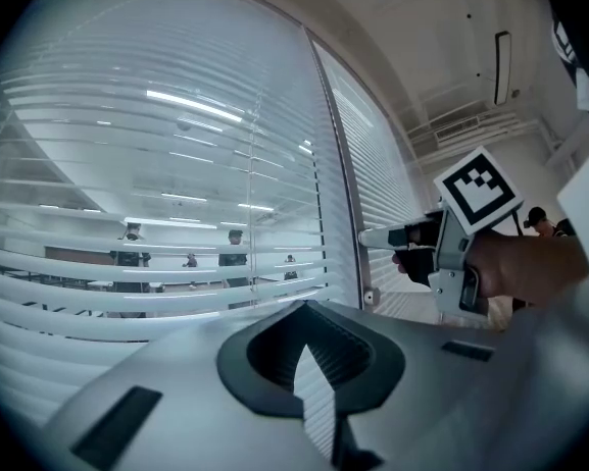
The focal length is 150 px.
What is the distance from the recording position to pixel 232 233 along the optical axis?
0.15 m

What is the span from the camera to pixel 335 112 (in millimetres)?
290

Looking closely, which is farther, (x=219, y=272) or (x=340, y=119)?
(x=340, y=119)

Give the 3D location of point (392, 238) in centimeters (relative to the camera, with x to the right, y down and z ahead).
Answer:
(11.5, 0.4, 16.2)

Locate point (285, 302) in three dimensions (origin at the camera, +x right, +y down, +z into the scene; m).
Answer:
(-0.011, 0.077, 0.170)

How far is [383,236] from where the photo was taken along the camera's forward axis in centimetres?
17.4

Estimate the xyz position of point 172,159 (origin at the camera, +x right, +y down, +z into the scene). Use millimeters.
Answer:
(-116, -70, 115)

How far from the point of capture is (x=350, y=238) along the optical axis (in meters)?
0.23

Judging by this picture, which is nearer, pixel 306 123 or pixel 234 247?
pixel 234 247

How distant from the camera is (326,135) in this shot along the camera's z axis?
26.5 cm

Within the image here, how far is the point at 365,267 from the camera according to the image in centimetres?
23.2

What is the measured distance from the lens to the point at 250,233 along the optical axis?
0.527 feet

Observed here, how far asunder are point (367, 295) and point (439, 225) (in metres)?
0.14

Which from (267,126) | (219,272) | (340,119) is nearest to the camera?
(219,272)

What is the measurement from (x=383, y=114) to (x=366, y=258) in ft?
4.93

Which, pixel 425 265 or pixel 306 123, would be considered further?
pixel 306 123

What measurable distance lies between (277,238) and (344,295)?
0.14m

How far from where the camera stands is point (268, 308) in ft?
0.51

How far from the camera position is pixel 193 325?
0.11 metres

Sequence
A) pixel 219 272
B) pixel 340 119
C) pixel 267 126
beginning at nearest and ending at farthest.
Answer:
1. pixel 219 272
2. pixel 267 126
3. pixel 340 119

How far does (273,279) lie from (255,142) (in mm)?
172

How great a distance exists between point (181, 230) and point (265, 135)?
0.531 ft
